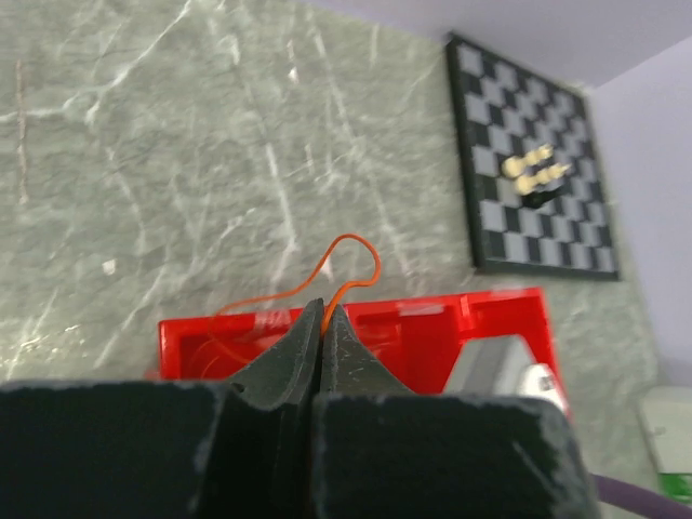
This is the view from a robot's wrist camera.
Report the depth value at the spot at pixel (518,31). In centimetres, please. 57.2cm.
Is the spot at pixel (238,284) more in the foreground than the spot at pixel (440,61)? Yep.
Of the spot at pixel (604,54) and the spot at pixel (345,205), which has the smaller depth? The spot at pixel (345,205).
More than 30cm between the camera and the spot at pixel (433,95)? Yep.
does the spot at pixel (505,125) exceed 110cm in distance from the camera Nope.
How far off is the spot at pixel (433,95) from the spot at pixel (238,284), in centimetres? 35.1cm.
